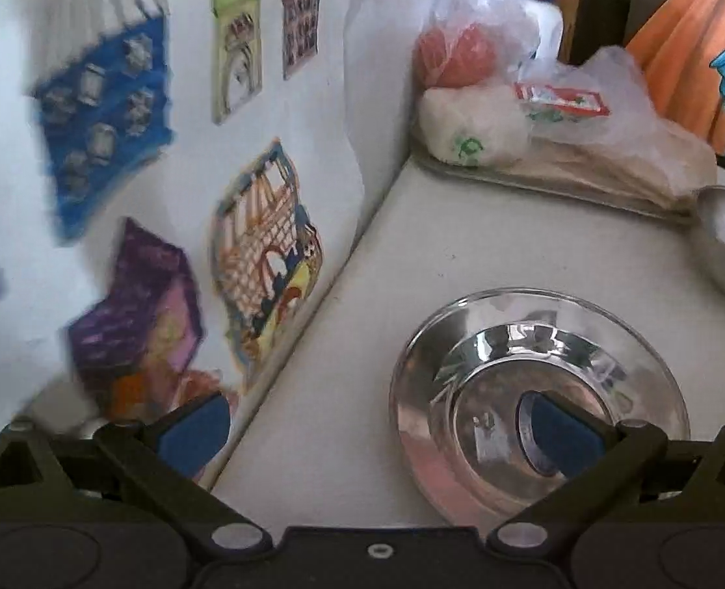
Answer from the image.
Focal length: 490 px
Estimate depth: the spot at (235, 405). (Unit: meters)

~0.212 m

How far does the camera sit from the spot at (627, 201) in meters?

~0.368 m

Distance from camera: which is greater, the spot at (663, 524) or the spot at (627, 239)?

the spot at (627, 239)

